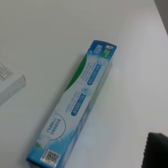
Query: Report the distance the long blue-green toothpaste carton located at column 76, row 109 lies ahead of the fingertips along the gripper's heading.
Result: 15 cm
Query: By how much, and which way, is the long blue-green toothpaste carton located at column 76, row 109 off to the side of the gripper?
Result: right by 3 cm
